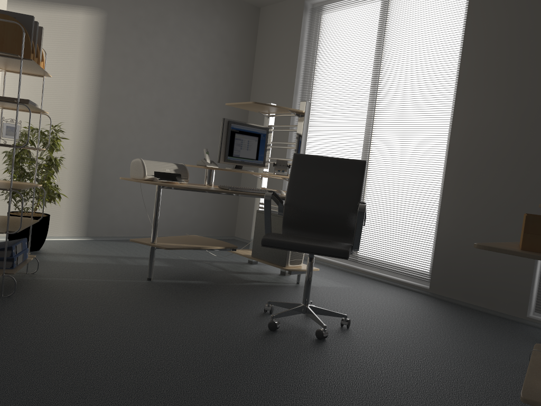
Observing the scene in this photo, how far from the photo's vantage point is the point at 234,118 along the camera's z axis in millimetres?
5939

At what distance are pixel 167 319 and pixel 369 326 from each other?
49.2 inches

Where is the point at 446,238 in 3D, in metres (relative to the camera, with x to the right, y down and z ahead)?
(1.50, 0.30, 4.00)

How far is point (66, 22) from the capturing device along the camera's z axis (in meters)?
4.49

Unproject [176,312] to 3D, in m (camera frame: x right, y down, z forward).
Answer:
(-0.56, 0.66, 2.80)

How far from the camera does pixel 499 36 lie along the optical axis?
3.75m

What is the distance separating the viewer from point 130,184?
5116 millimetres

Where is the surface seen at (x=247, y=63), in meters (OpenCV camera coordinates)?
(-0.29, -1.77, 5.97)

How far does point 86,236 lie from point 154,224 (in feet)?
5.83

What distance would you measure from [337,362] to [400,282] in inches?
85.5

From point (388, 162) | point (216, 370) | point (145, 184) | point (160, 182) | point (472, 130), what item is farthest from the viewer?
point (145, 184)

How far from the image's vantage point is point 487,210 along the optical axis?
12.3 ft

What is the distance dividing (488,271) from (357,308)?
3.87ft

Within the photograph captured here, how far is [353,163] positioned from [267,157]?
1316mm

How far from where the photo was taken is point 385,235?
4.67 m

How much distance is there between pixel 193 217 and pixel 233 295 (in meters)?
2.51

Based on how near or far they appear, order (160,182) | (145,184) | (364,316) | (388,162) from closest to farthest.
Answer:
1. (364,316)
2. (160,182)
3. (388,162)
4. (145,184)

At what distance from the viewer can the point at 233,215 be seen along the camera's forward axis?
20.1 feet

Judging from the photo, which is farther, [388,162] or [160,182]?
[388,162]

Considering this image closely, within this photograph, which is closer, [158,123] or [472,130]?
[472,130]

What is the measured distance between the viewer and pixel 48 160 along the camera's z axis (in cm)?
414

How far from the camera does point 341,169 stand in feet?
10.0

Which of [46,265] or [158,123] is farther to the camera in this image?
[158,123]
